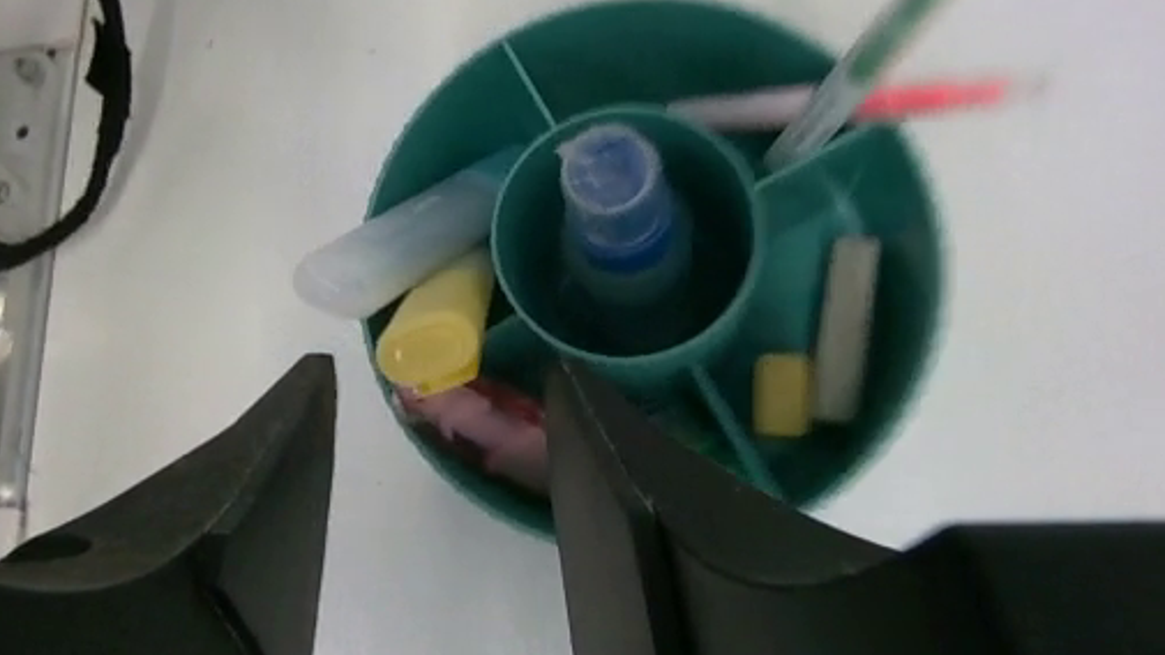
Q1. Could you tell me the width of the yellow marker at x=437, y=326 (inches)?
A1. 0.9 in.

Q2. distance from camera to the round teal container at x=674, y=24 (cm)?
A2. 26.3 cm.

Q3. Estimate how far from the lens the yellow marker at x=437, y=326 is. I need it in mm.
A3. 213 mm.

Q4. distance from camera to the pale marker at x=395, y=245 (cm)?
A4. 23.7 cm.

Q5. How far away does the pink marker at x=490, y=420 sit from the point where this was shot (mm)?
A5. 233 mm.

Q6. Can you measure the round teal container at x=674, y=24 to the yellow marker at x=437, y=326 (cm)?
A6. 11.8 cm.

